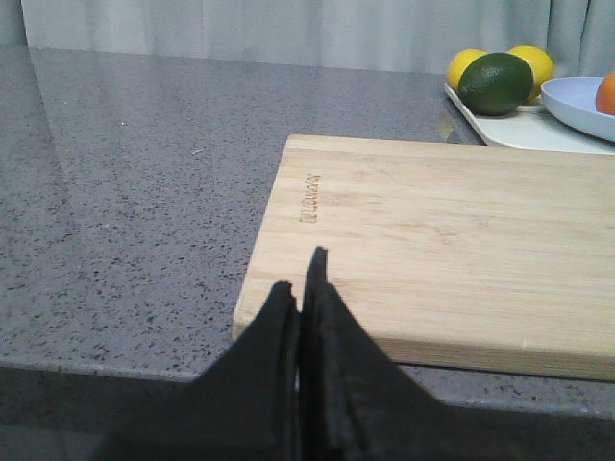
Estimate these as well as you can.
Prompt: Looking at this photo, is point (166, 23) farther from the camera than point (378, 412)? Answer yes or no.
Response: yes

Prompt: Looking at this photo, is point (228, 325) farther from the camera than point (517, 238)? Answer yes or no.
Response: no

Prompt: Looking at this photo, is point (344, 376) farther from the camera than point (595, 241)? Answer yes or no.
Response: no

